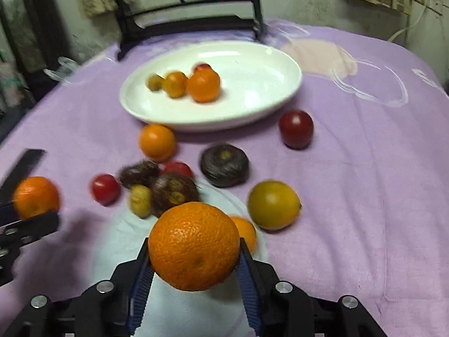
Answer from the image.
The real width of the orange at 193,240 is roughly 41 millimeters.
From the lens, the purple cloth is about 169 millimeters away.
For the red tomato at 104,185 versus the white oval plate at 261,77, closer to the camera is the red tomato.
